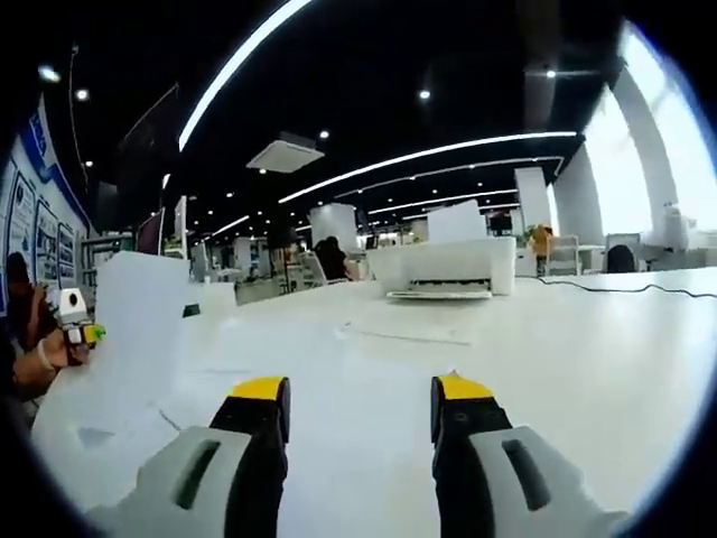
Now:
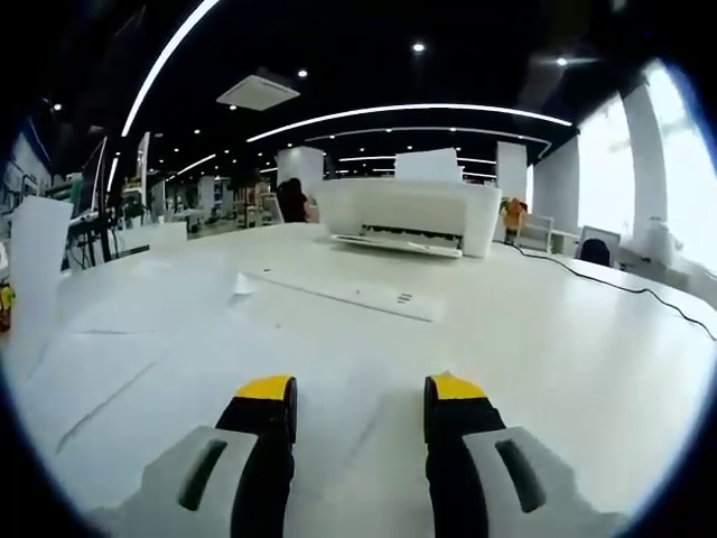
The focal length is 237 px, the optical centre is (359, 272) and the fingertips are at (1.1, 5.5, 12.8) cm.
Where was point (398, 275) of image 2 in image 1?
[444, 319]
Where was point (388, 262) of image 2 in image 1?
[435, 310]
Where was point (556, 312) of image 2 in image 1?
[573, 328]
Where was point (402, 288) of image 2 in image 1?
[449, 327]
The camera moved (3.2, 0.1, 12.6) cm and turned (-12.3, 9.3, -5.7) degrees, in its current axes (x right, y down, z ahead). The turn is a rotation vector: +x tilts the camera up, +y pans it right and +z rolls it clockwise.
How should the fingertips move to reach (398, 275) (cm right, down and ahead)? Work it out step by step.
Match in image 1: (444, 319)
Lens distortion: small
With the camera's turn undone = (444, 319) rotated by (12.3, -9.3, 5.7) degrees = (399, 272)
Shift in y = 272 - 275 = -3 px, too small to triangulate
Depth by eye ≈ 32.1 cm
Right of the camera = (x - centre x) × depth / focal length = (398 - 359) × 32.1 / 237 = 5.3 cm
Down from the camera = (y - centre y) × depth / focal length = (275 - 272) × 32.1 / 237 = 0.4 cm
From the fingertips = (right, down, depth) - fingertips = (5.3, 0.4, 32.1) - (1.1, 5.5, 12.8) = (4.2, -5.1, 19.3) cm
Between the fingers? no
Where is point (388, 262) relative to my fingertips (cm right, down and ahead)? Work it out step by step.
Match in image 1: (435, 310)
Lens distortion: small
With the camera's turn undone = (435, 310) rotated by (12.3, -9.3, 5.7) degrees = (392, 263)
Shift in x = 392 - 388 = 4 px, too small to triangulate
Depth by eye ≈ 38.0 cm
Right of the camera = (x - centre x) × depth / focal length = (388 - 359) × 38.0 / 237 = 4.6 cm
Down from the camera = (y - centre y) × depth / focal length = (262 - 272) × 38.0 / 237 = -1.6 cm
From the fingertips = (right, down, depth) - fingertips = (4.6, -1.6, 38.0) - (1.1, 5.5, 12.8) = (3.5, -7.1, 25.2) cm
Between the fingers? no
